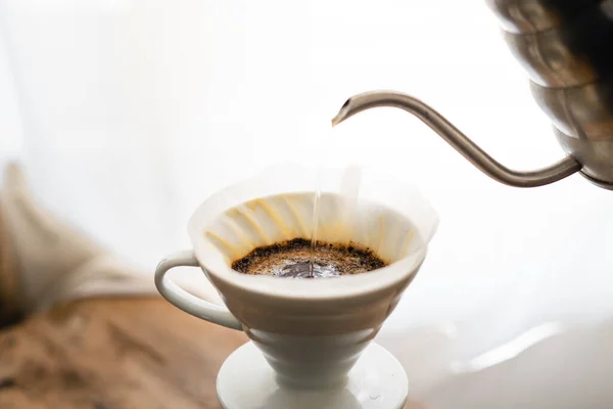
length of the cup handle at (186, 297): 5.3 cm.
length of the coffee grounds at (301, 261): 7.4 cm.
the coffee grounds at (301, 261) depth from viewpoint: 51.7 cm.
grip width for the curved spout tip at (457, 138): 0.8 cm.
